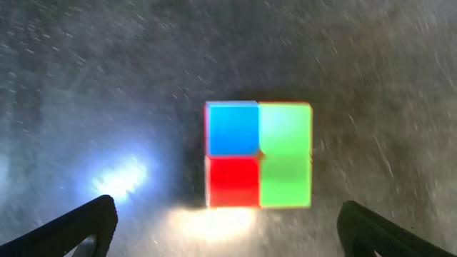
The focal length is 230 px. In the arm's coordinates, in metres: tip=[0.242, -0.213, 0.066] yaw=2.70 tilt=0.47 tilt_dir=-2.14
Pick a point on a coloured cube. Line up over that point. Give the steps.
Coloured cube: at (258, 154)
Spot straight below the gripper: (227, 196)
Error right in the image ≈ 0.014 m
Error up in the image ≈ 0.020 m
Image right, in the arm's axes = (cos(yaw), sin(yaw)) = (cos(2.70), sin(2.70)) = (-0.904, 0.427)
Image up, in the arm's axes = (-sin(yaw), cos(yaw)) = (-0.427, -0.904)
Move = error right × image right + error up × image up = 0.014 × (-0.904, 0.427) + 0.020 × (-0.427, -0.904) = (-0.021, -0.012) m
New position = tip + move = (0.242, -0.213) + (-0.021, -0.012) = (0.221, -0.225) m
Distance to move = √((-0.021)² + (-0.012)²) = 0.024 m
Lined up before the move (within 0.02 m)? 0.024 ≥ 0.02, so no
